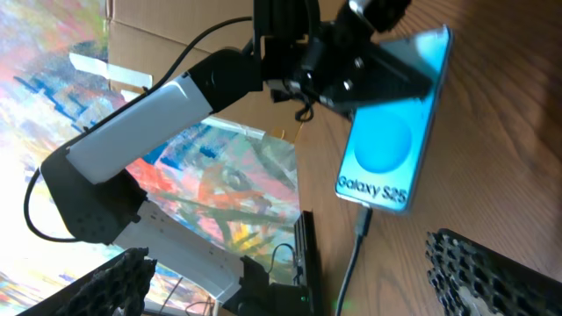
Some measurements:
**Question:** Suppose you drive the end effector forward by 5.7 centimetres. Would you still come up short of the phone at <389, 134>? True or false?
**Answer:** True

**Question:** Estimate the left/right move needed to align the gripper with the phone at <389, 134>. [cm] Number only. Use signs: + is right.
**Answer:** +8.6

